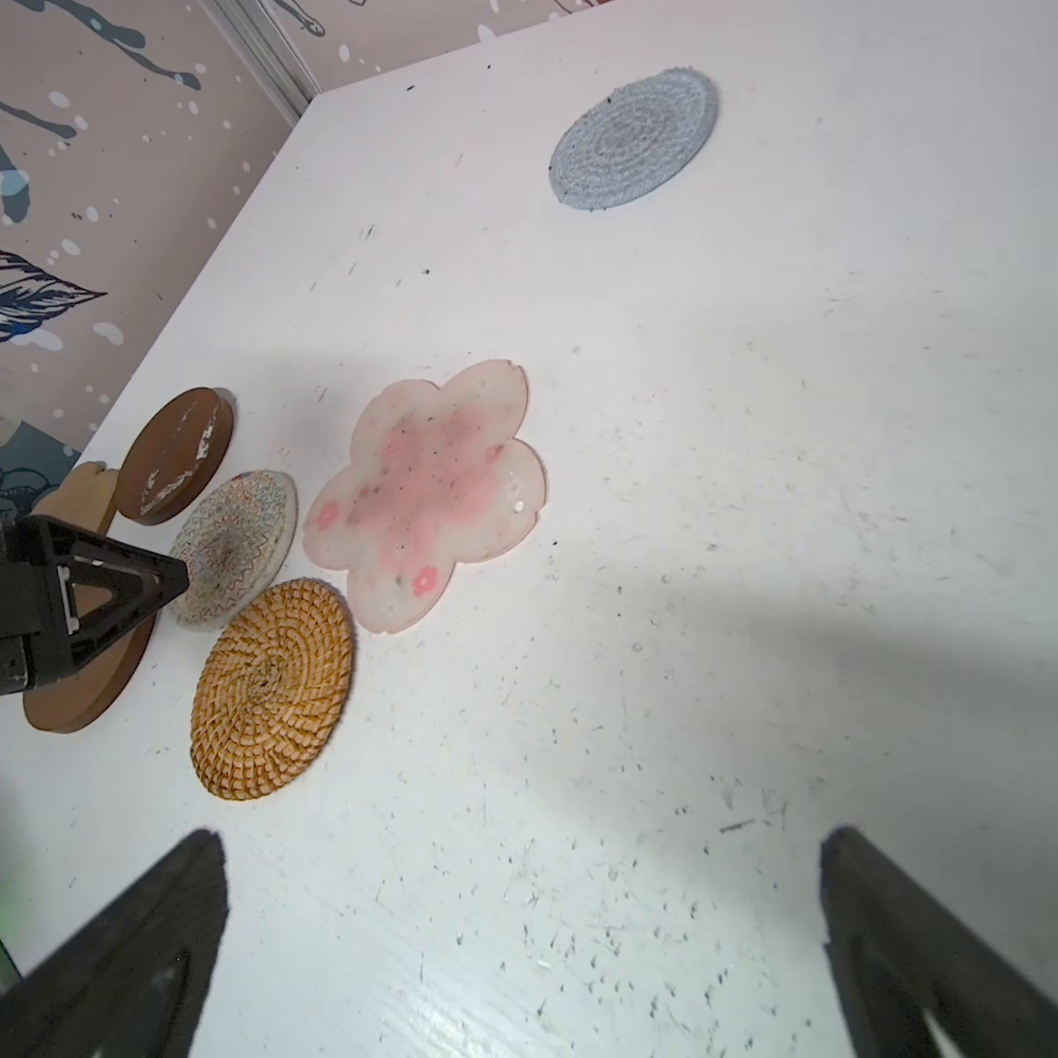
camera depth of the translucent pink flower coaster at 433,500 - 32 centimetres
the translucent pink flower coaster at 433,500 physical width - 14 centimetres
